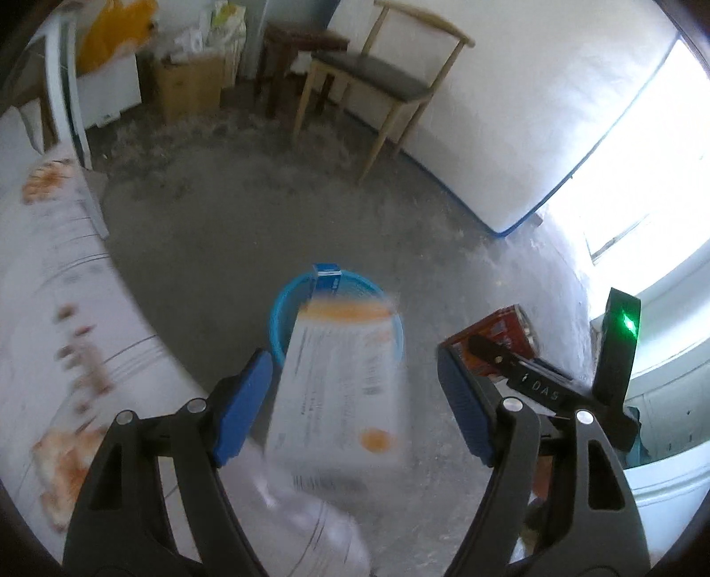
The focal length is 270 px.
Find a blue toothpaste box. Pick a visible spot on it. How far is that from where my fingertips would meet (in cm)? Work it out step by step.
Where the fingertips would meet: pixel (355, 353), depth ≈ 13.1 cm
Blue toothpaste box: pixel (326, 273), depth ≈ 52.2 cm
Forward = object depth − fingertip depth = 52.2 − 13.1 = 39.1 cm
Right of the fingertips ≈ -5.7 cm
Down from the fingertips ≈ -5.1 cm
Distance = √(forward² + right² + down²) = √(39.1² + (-5.7)² + (-5.1)²) = 39.8 cm
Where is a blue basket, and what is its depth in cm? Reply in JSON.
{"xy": [353, 285], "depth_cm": 56.6}
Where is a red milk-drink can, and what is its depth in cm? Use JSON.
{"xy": [509, 327], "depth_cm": 21.5}
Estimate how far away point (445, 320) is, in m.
0.864
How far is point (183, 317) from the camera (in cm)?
58.9
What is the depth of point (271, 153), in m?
0.960
